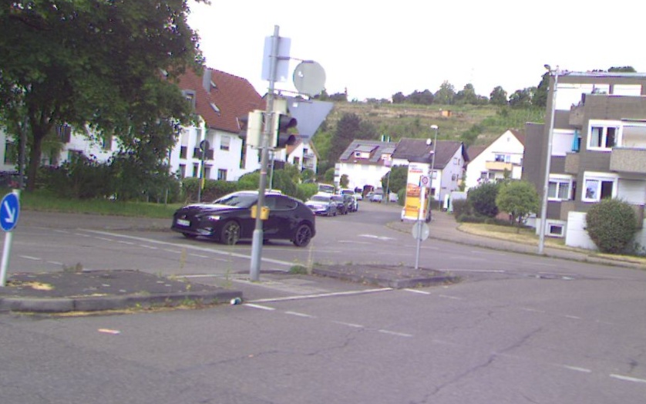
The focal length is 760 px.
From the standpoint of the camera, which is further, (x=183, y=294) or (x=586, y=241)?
(x=586, y=241)

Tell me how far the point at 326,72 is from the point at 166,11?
481 inches

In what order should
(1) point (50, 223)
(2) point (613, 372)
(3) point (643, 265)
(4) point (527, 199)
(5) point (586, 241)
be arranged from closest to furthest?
(2) point (613, 372) < (1) point (50, 223) < (3) point (643, 265) < (5) point (586, 241) < (4) point (527, 199)

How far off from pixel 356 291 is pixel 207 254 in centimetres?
544

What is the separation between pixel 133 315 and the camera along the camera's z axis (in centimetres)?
873

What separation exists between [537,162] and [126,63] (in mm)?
39776

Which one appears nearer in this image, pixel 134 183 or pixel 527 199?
pixel 134 183

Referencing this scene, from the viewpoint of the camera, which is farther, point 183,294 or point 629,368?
point 183,294

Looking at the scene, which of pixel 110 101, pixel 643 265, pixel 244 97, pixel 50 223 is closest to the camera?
pixel 50 223

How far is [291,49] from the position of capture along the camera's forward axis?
12987 millimetres

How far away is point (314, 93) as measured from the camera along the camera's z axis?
13045mm

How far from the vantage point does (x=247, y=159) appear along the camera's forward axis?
69.5 meters

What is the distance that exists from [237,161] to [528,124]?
2594cm

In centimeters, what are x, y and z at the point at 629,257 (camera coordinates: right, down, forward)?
(1504, 260, 3582)

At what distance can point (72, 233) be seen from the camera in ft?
62.5

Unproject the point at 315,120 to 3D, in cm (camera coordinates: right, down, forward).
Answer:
(-9, -132, 1310)

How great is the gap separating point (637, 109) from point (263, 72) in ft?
103

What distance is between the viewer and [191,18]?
2151 centimetres

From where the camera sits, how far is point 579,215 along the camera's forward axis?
39106 millimetres

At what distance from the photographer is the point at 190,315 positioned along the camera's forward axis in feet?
29.6

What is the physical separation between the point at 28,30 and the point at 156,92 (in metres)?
4.02

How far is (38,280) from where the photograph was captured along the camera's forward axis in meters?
9.60

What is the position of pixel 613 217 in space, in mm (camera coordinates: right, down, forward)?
(14249, 702, 35868)
